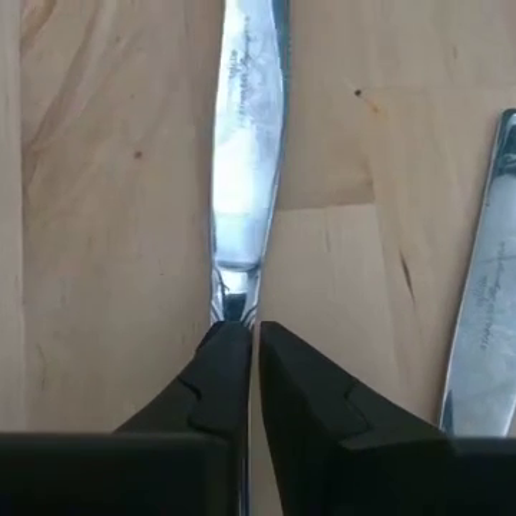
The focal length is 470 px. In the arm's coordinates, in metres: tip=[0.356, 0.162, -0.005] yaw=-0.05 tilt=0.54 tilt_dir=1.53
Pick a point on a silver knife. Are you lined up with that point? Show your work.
Silver knife: pixel (251, 99)
Where the gripper would land: (256, 339)
Gap right in the image ≈ -0.001 m
Gap up in the image ≈ 0.060 m
Image right, in the arm's axes = (cos(yaw), sin(yaw)) = (cos(-0.05), sin(-0.05)) = (0.999, -0.050)
Image up, in the arm's axes = (-sin(yaw), cos(yaw)) = (0.050, 0.999)
Move = gap right × image right + gap up × image up = -0.001 × (0.999, -0.050) + 0.060 × (0.050, 0.999) = (0.002, 0.060) m
Goal = tip + move = (0.356, 0.162) + (0.002, 0.060) = (0.358, 0.222) m
Distance to move = √(0.002² + 0.060²) = 0.060 m
Lined up (within 0.02 m)? 0.060 ≥ 0.02, so no
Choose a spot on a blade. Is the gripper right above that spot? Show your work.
Blade: pixel (496, 320)
Where the gripper would land: (256, 339)
Gap right in the image ≈ 0.061 m
Gap up in the image ≈ 0.005 m
Image right, in the arm's axes = (cos(yaw), sin(yaw)) = (cos(-0.05), sin(-0.05)) = (0.999, -0.050)
Image up, in the arm's axes = (-sin(yaw), cos(yaw)) = (0.050, 0.999)
Move = gap right × image right + gap up × image up = 0.061 × (0.999, -0.050) + 0.005 × (0.050, 0.999) = (0.061, 0.002) m
Goal = tip + move = (0.356, 0.162) + (0.061, 0.002) = (0.417, 0.164) m
Distance to move = √(0.061² + 0.002²) = 0.061 m
Lined up (within 0.02 m)? 0.061 ≥ 0.02, so no
